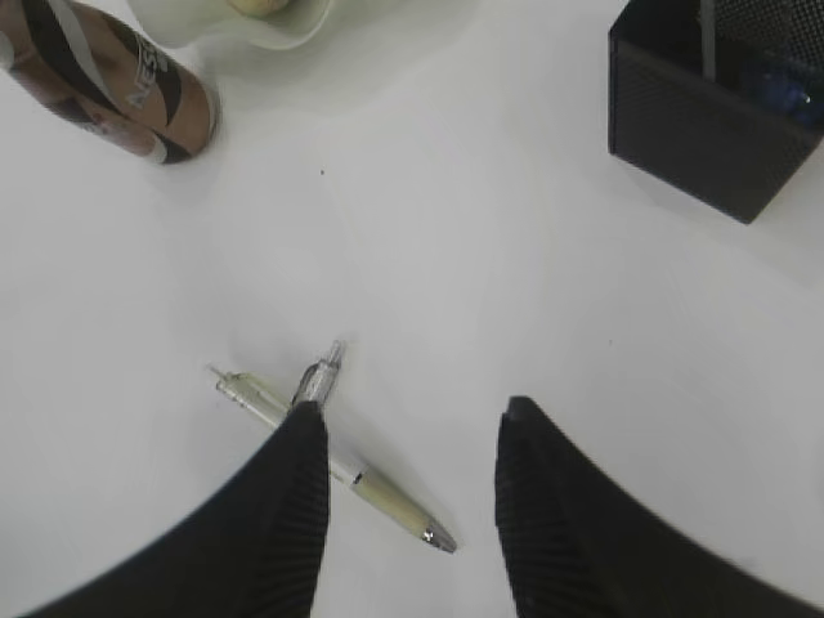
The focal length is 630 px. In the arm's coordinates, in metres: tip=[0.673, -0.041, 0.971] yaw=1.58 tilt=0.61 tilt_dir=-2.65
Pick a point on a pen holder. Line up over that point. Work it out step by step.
Pen holder: pixel (725, 138)
Spot straight below the gripper: (520, 376)
Gap right in the picture ≈ 0.080 m
Gap up in the picture ≈ 0.084 m
Picture right, in the arm's axes = (cos(yaw), sin(yaw)) = (cos(1.58), sin(1.58)) = (-0.009, 1.000)
Picture up, in the arm's axes = (-sin(yaw), cos(yaw)) = (-1.000, -0.009)
Move = gap right × picture right + gap up × picture up = 0.080 × (-0.009, 1.000) + 0.084 × (-1.000, -0.009) = (-0.085, 0.079) m
New position = tip + move = (0.673, -0.041) + (-0.085, 0.079) = (0.588, 0.038) m
Distance to move = √((-0.085)² + 0.079²) = 0.116 m
Lined up already (within 0.02 m)? 0.116 ≥ 0.02, so no
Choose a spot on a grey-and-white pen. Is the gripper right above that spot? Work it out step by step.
Grey-and-white pen: pixel (245, 389)
Spot straight below the gripper: (520, 376)
Gap right in the picture ≈ -0.132 m
Gap up in the picture ≈ -0.006 m
Picture right, in the arm's axes = (cos(yaw), sin(yaw)) = (cos(1.58), sin(1.58)) = (-0.009, 1.000)
Picture up, in the arm's axes = (-sin(yaw), cos(yaw)) = (-1.000, -0.009)
Move = gap right × picture right + gap up × picture up = -0.132 × (-0.009, 1.000) + (-0.006) × (-1.000, -0.009) = (0.007, -0.132) m
New position = tip + move = (0.673, -0.041) + (0.007, -0.132) = (0.680, -0.173) m
Distance to move = √(0.007² + (-0.132)²) = 0.132 m
Lined up (within 0.02 m)? 0.132 ≥ 0.02, so no
